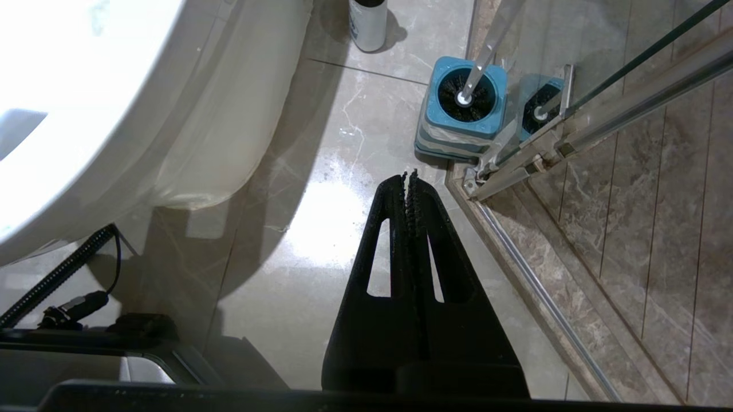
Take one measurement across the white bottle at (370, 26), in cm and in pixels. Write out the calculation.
Actual span ≈ 5.8 cm
Edge pixels: (350, 26), (386, 26)
Apparent span = 386 - 350 = 36 px
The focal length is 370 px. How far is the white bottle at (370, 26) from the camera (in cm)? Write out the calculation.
Depth = focal length * actual span / apparent span = 370 * 5.8 / 36 = 59.6 cm
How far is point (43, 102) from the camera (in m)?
0.395
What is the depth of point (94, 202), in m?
0.276
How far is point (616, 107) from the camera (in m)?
0.257
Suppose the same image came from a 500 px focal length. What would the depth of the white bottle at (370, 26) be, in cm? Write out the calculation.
Depth = focal length * actual span / apparent span = 500 * 5.8 / 36 = 80.6 cm
